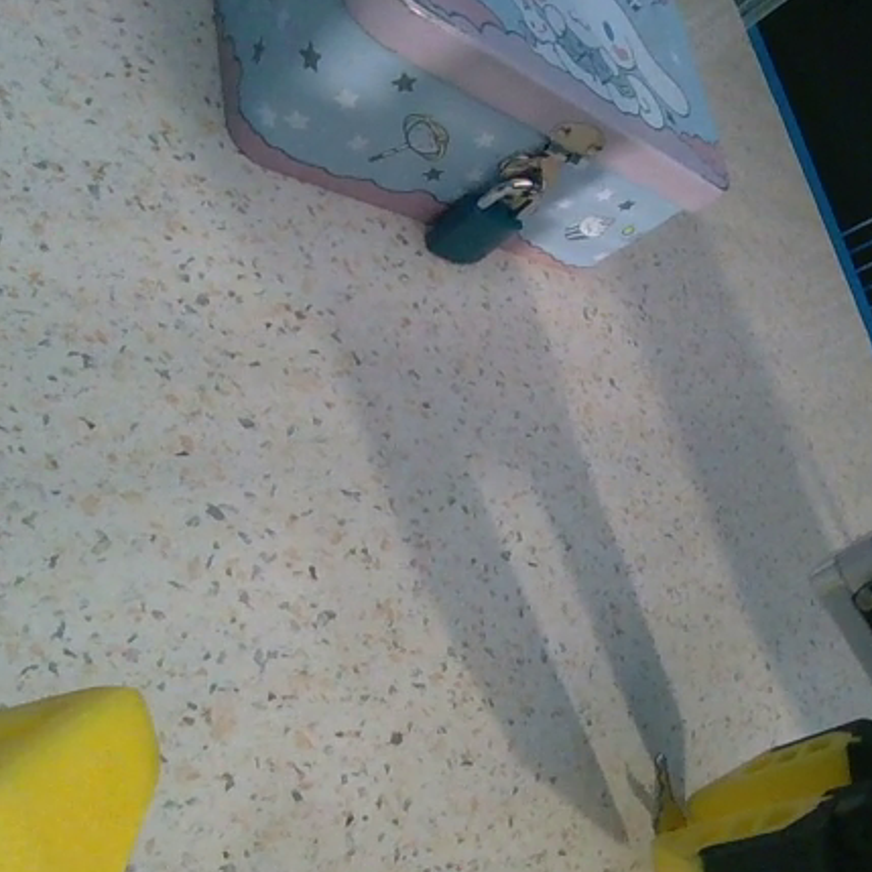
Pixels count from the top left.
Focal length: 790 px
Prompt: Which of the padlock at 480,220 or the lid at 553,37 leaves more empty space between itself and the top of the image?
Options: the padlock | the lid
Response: the padlock

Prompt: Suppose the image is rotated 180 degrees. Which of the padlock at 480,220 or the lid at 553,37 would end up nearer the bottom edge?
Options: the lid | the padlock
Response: the lid

